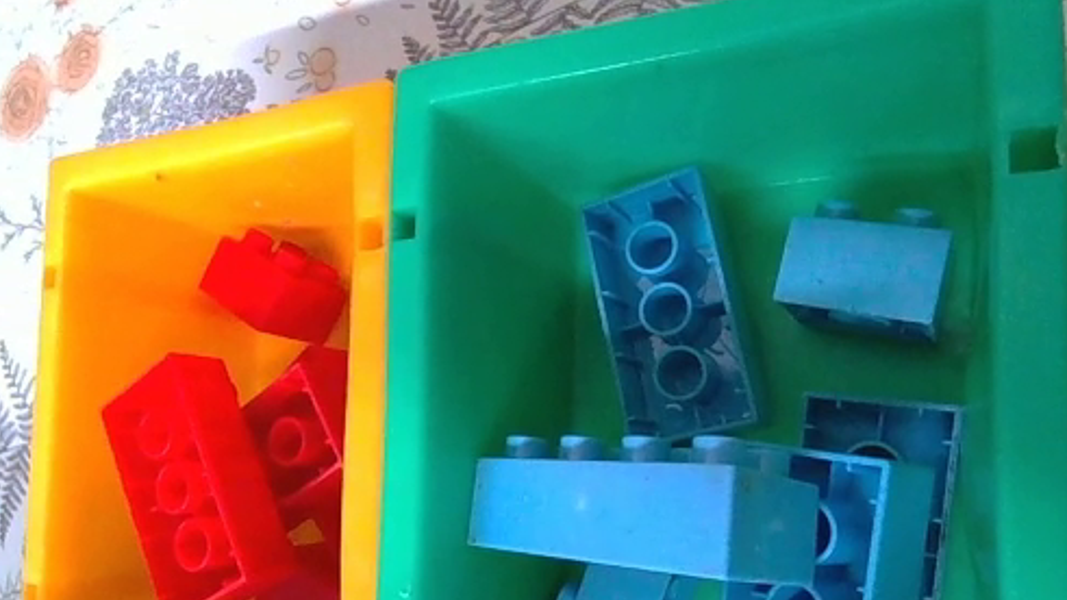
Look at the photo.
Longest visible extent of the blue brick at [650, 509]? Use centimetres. My estimate is 6.8cm.
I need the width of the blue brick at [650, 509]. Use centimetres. I'd say 2.4cm.
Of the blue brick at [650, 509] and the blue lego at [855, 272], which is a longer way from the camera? The blue lego.
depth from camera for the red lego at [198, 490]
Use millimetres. 215mm or so.
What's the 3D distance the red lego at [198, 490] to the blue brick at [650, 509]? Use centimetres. Somewhere around 12.0cm.
